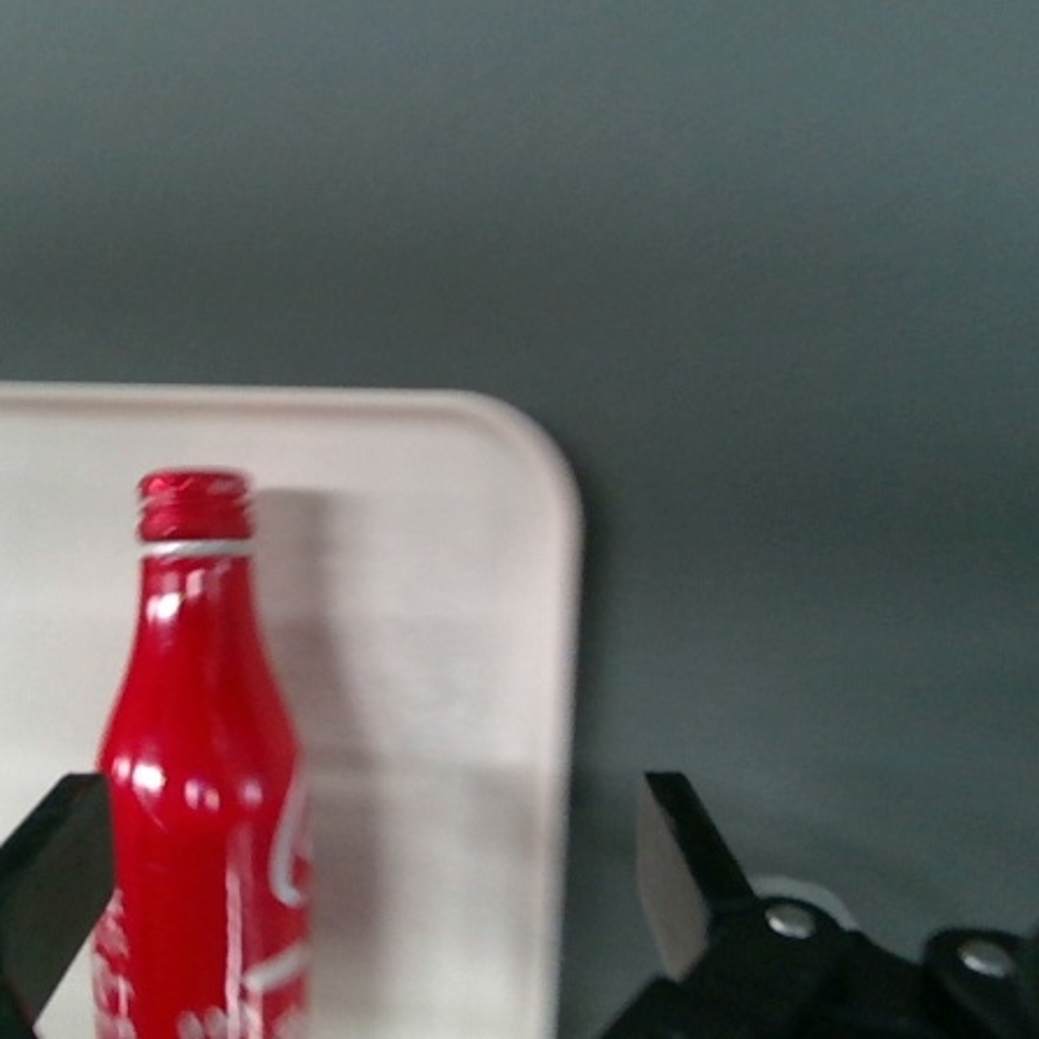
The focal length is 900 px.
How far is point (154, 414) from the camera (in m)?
0.277
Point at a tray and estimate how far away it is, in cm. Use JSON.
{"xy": [435, 621], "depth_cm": 25.1}
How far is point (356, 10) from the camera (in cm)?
27.4
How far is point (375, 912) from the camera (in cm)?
24.6
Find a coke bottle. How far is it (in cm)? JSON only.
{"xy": [203, 786], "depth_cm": 20.0}
